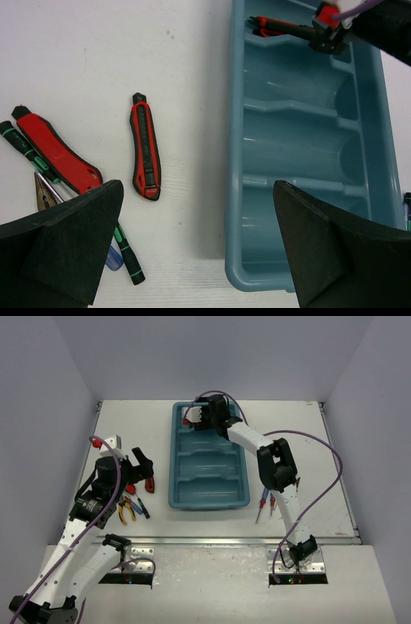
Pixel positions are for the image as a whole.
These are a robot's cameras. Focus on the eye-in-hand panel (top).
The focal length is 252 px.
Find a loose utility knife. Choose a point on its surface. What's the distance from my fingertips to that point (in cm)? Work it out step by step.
Where the fingertips would meet: at (197, 184), depth ≈ 14.9 cm
Loose utility knife: at (146, 148), depth ≈ 35.0 cm
Ahead = object depth - fingertip depth = 35.0 - 14.9 = 20.1 cm
Right of the fingertips ≈ -7.9 cm
Down from the fingertips ≈ -3.0 cm
Straight-line distance = sqrt(ahead^2 + right^2 + down^2) = sqrt(20.1^2 + (-7.9)^2 + (-3.0)^2) = 21.8 cm
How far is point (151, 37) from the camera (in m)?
0.413
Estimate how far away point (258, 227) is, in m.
0.386
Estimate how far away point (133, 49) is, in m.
0.398
